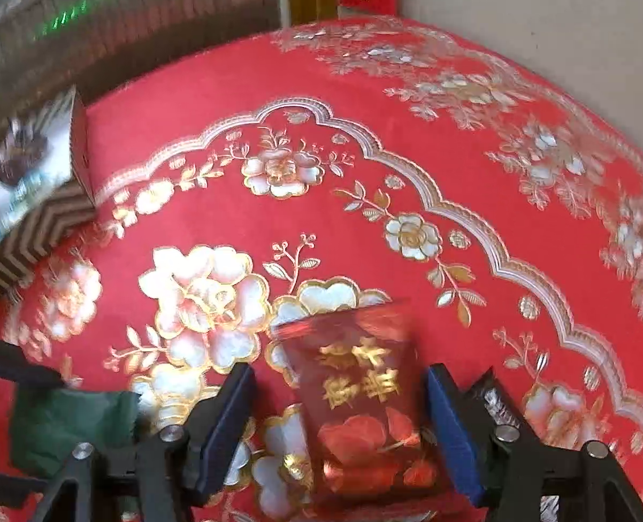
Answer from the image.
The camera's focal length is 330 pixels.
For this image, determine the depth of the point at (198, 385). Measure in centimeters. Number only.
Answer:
12.1
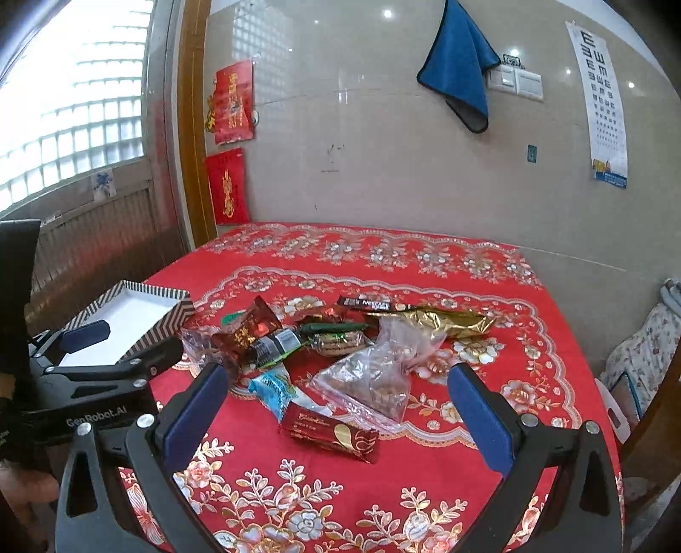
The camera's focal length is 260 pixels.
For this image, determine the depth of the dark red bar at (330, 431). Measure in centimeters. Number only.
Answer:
19.6
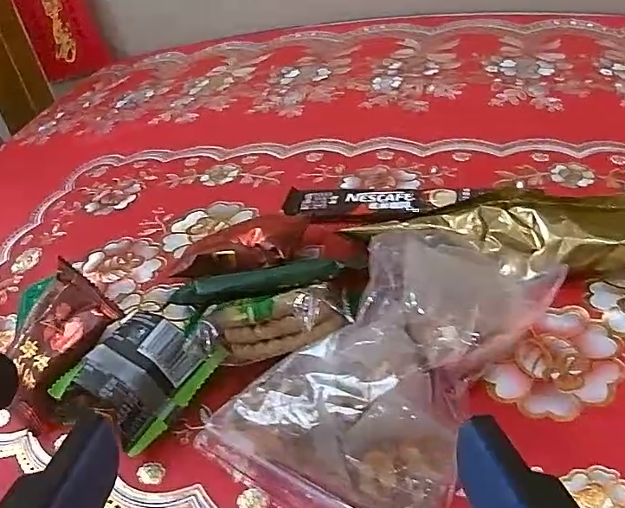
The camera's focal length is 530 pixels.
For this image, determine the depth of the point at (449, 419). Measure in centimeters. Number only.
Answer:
16.9
